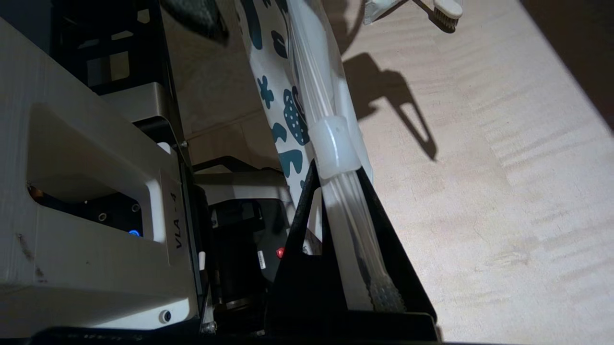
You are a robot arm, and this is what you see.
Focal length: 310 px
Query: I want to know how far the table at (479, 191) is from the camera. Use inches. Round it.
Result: 8 inches.
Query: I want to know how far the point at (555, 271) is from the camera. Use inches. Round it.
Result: 7 inches.
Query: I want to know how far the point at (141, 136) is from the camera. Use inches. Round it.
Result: 12 inches.
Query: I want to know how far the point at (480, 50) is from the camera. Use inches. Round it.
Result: 9 inches.
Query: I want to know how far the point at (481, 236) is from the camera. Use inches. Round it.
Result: 8 inches.
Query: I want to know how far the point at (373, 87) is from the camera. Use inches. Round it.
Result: 9 inches.
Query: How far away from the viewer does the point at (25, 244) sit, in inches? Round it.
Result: 6 inches from the camera.
